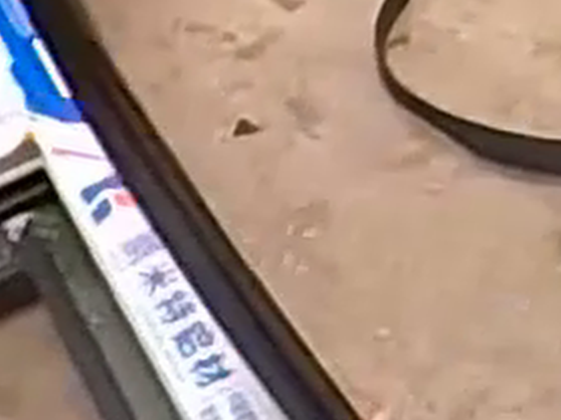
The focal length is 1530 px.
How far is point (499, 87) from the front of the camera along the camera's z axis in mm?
705

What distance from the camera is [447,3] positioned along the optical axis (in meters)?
0.732

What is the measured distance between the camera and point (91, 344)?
23.25 inches

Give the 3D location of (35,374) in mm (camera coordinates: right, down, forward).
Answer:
(-103, 69, 652)

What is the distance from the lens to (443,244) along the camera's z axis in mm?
660

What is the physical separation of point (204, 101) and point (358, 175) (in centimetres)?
8.4

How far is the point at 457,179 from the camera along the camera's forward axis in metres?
0.677

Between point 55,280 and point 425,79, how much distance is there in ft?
0.678

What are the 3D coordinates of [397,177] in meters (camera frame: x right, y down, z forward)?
(0.052, -0.014, 0.681)

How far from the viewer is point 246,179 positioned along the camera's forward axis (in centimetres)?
68.8

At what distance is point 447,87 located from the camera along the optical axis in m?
0.707

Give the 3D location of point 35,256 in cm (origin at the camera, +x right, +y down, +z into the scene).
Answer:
(-9.7, 1.8, 61.1)

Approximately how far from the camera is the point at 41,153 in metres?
0.581

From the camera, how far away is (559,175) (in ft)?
2.178
